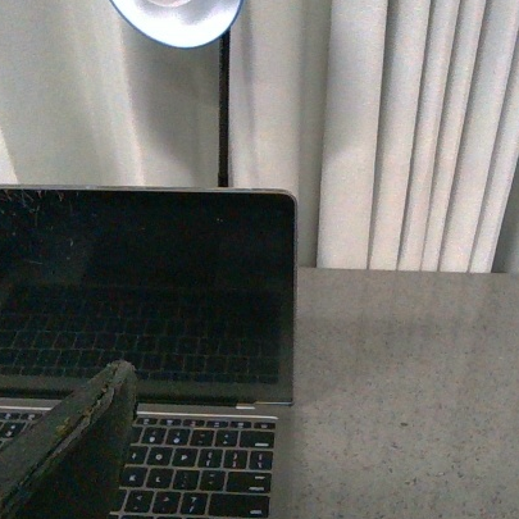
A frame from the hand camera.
What planar nudge makes the fingers point straight at the round blue shade seen at (178, 26)? [cm] Return JSON. Count right and down as positive. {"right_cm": -9.8, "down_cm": -3.1}
How far is the round blue shade seen at (178, 26) beyond where the jaws currently end, along the gripper axis? [cm] Return JSON. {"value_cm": 36.1}
